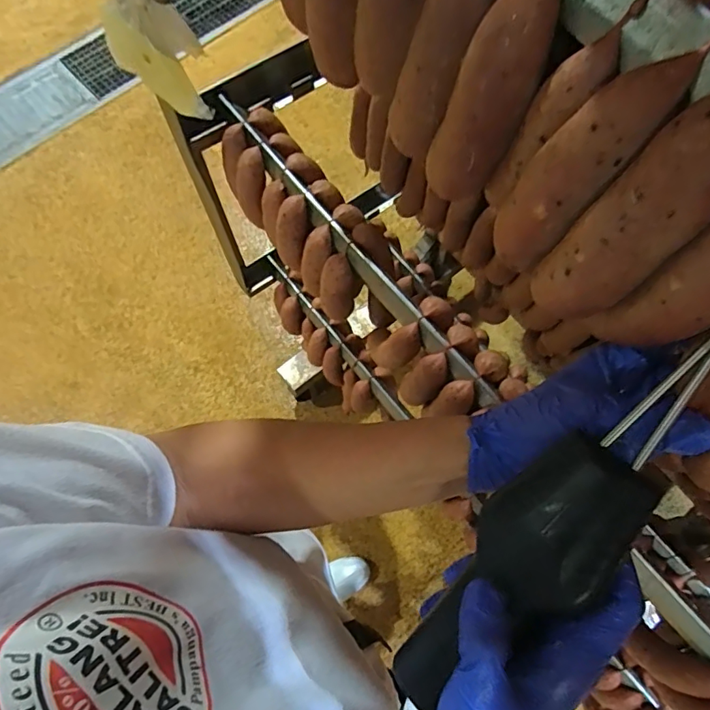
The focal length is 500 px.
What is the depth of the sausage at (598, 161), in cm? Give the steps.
Opposite edges: (699, 50), (505, 267)
Actual size ≈ 12.7 cm
Size in pixels = √((699 − 505)² + (267 − 50)²) = 291 px
Distance = focal length × actual size ÷ size in pixels = 500 × 12.7 ÷ 291 = 21.8 cm
